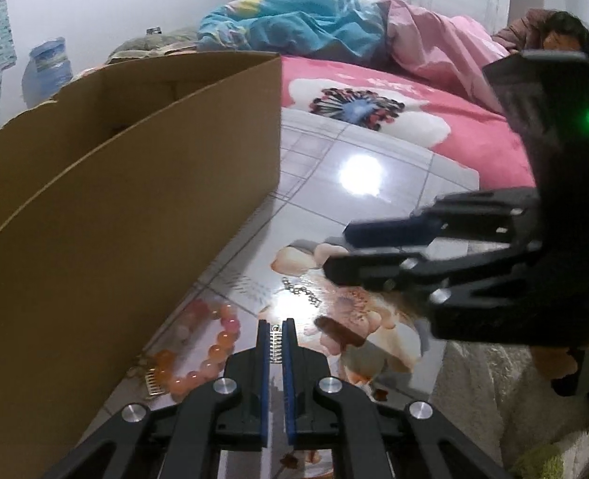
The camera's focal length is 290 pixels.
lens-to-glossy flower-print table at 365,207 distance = 23 cm
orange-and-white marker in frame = no
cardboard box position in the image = 82,226
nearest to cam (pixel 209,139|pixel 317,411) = pixel 317,411
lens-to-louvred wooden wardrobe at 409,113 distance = no louvred wooden wardrobe in this image
